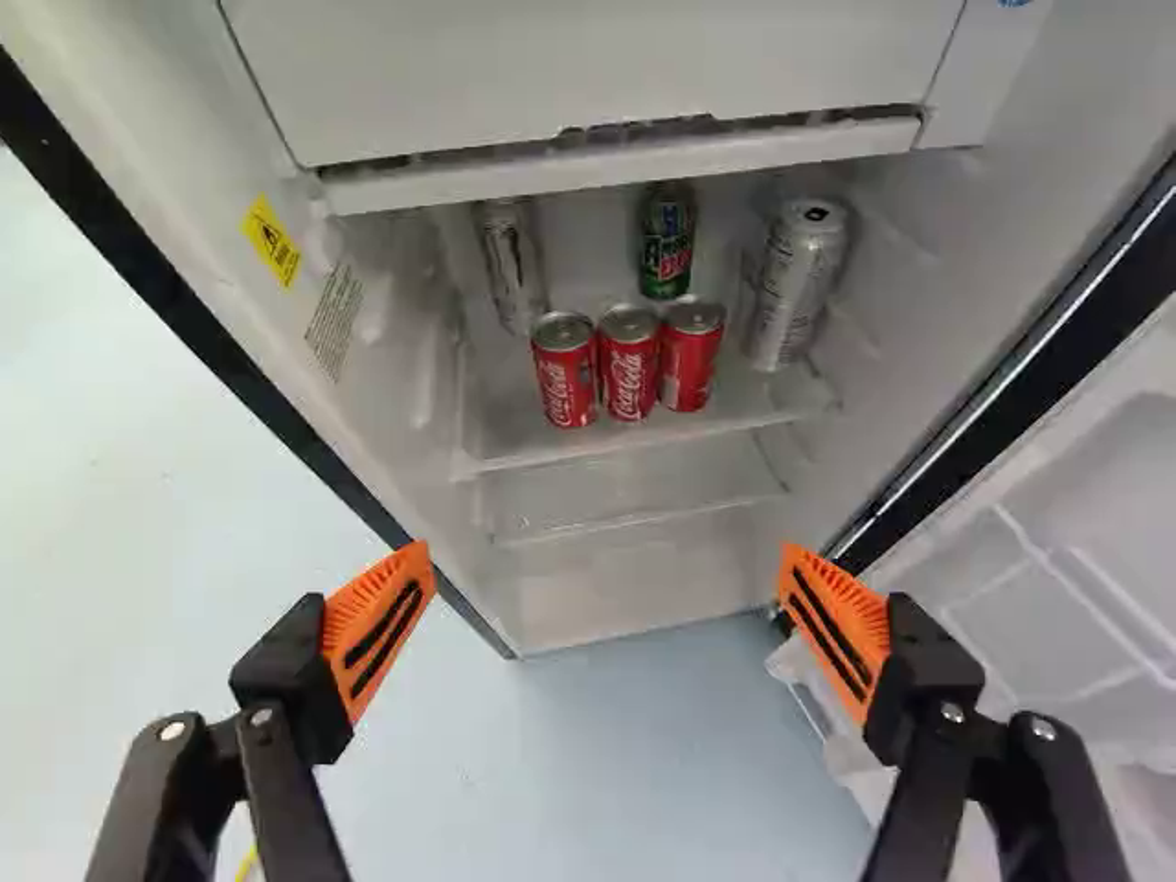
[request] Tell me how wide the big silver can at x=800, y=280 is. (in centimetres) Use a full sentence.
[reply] Edge to edge, the big silver can at x=800, y=280 spans 7.1 centimetres.
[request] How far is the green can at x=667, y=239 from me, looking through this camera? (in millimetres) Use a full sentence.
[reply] From the lens, the green can at x=667, y=239 is about 493 millimetres away.
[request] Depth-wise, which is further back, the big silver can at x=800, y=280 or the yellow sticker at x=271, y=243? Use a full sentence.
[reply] From the camera's viewpoint, the farther of the big silver can at x=800, y=280 and the yellow sticker at x=271, y=243 is the big silver can.
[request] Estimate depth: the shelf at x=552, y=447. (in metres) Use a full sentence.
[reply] From the viewpoint of this photo, the shelf at x=552, y=447 is 0.430 metres away.
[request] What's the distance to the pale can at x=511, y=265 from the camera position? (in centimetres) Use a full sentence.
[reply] The estimated depth of the pale can at x=511, y=265 from the camera is 45.5 centimetres.
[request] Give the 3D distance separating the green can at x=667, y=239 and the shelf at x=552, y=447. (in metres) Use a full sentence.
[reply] The direct distance between the green can at x=667, y=239 and the shelf at x=552, y=447 works out to 0.272 metres.
